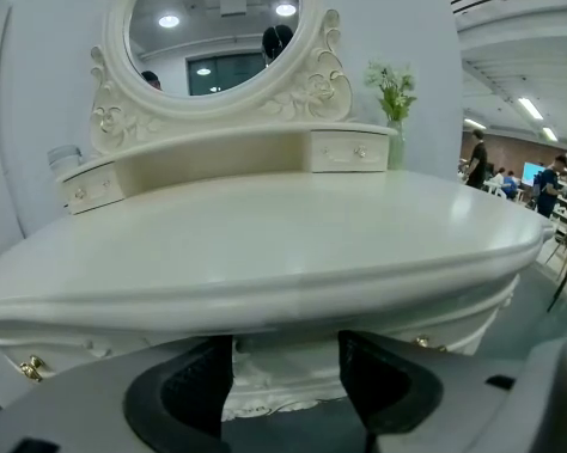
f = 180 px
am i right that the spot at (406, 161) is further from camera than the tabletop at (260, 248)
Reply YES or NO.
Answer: YES.
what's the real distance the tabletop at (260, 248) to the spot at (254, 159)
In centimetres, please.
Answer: 33.9 centimetres.
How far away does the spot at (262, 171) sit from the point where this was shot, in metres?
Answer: 0.396 metres.
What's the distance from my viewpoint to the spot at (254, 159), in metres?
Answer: 0.376 metres.
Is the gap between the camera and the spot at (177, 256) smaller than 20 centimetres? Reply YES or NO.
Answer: YES.
